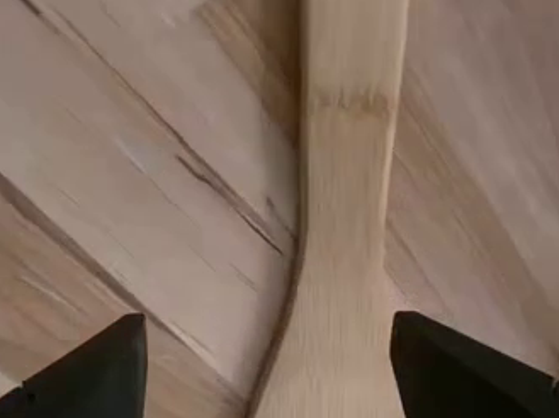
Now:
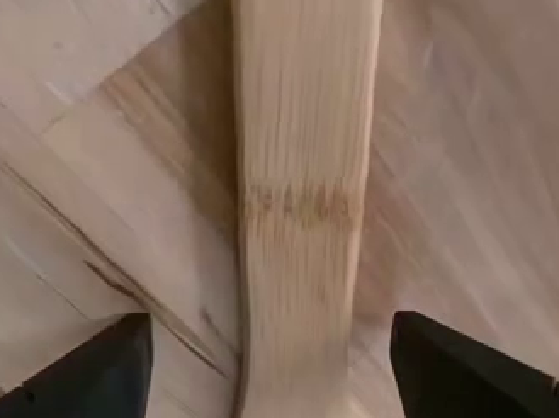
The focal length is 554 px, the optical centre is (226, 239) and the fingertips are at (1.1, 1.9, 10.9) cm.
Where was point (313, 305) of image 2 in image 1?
[357, 190]
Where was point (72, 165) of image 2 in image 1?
[170, 75]
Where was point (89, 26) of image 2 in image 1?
out of view
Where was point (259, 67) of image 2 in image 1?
out of view
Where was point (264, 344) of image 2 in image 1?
[317, 228]
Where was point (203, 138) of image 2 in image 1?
[273, 52]
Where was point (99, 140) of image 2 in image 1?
[193, 54]
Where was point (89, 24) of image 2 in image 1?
out of view
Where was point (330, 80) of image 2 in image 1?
[374, 3]
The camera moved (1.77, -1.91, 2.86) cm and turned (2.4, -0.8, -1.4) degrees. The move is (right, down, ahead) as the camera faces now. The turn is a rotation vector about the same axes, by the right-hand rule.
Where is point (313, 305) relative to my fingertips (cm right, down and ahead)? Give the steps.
Match in image 1: (357, 190)
Lens distortion: small
With the camera's turn undone = (357, 190) rotated by (-2.4, 0.8, 1.4) degrees = (366, 216)
Disparity in y = 216 - 305 = -89 px
Pixels from centre = 216 - 239 = -23 px
Depth = (focal length * move down - pixels from centre * move ahead) / disparity = (554 * (-1.91) - (-23) * 2.86) / (-89) = (-1058.14 - (-65.78)) / (-89) = -992.36 / (-89) = 11.2 cm
Right of the camera = (x - centre x) * depth / focal length = (313 - 226) * 11.2 / 554 = 1.8 cm
Down from the camera = (y - centre y) * depth / focal length = (305 - 239) * 11.2 / 554 = 1.3 cm
From the fingertips = (right, down, depth) - fingertips = (1.8, 1.3, 11.2) - (1.1, 1.9, 10.9) = (0.7, -0.6, 0.3) cm
Between the fingers? yes
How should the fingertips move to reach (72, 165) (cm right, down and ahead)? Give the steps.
Match in image 1: (170, 75)
Lens distortion: small
With the camera's turn undone = (170, 75) rotated by (-2.4, 0.8, 1.4) degrees = (182, 99)
Disparity in x = 182 - 72 = 110 px
Pixels from centre = 182 - 226 = -44 px
Depth = (focal length * move right - pixels from centre * move ahead) / disparity = (554 * 1.77 - (-44) * 2.86) / 110 = (980.58 - (-125.84)) / 110 = 1106.42 / 110 = 10.1 cm
Right of the camera = (x - centre x) * depth / focal length = (72 - 226) * 10.1 / 554 = -2.8 cm
Down from the camera = (y - centre y) * depth / focal length = (165 - 239) * 10.1 / 554 = -1.3 cm
From the fingertips = (right, down, depth) - fingertips = (-2.8, -1.3, 10.1) - (1.1, 1.9, 10.9) = (-3.9, -3.2, -0.8) cm
Between the fingers? no
